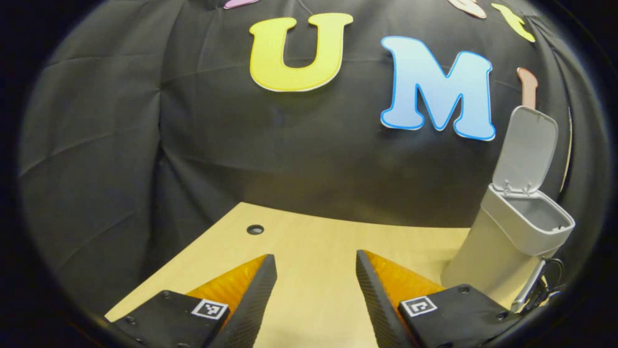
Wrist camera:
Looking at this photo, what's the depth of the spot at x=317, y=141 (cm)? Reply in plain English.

The spot at x=317, y=141 is at a depth of 59.0 cm.

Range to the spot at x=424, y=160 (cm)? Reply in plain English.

In this image, the depth of the spot at x=424, y=160 is roughly 53.9 cm.

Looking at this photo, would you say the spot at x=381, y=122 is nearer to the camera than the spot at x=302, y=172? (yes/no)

Yes

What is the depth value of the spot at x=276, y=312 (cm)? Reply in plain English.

The spot at x=276, y=312 is at a depth of 32.0 cm.

